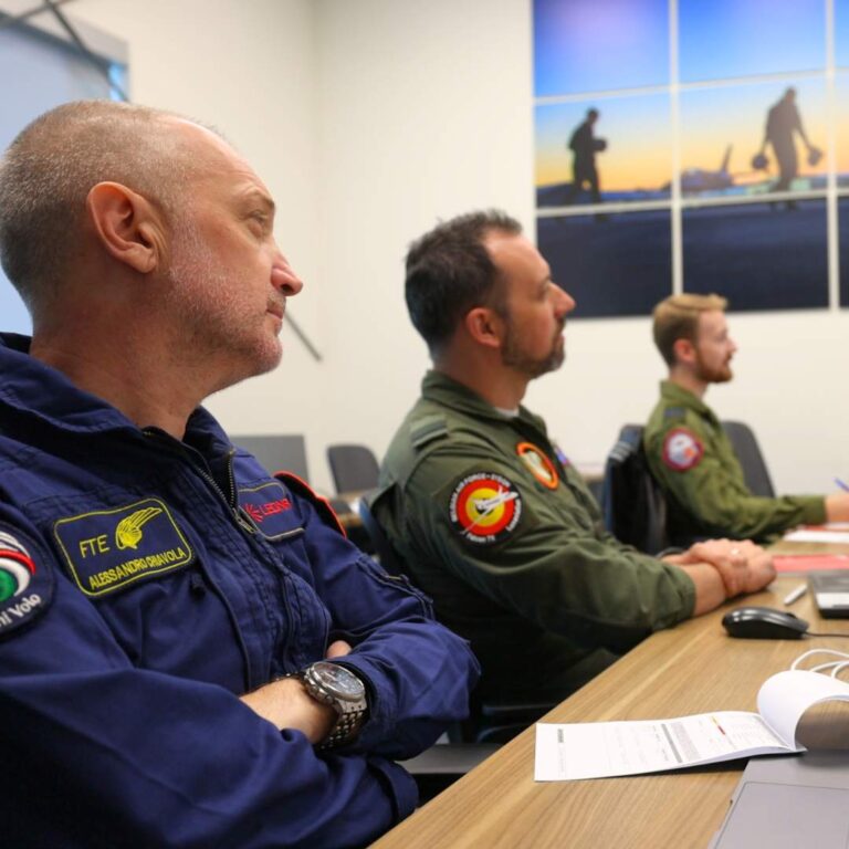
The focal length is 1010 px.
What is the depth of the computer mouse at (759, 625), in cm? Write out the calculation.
Opposite edges: (721, 623), (808, 624)
Actual size: about 12.1 cm
Size in the image = sqrt((808 - 721)^2 + (624 - 623)^2) = 87 px
Distance from the camera = focal length * actual size / size in the image = 1010 * 12.1 / 87 = 140.5 cm
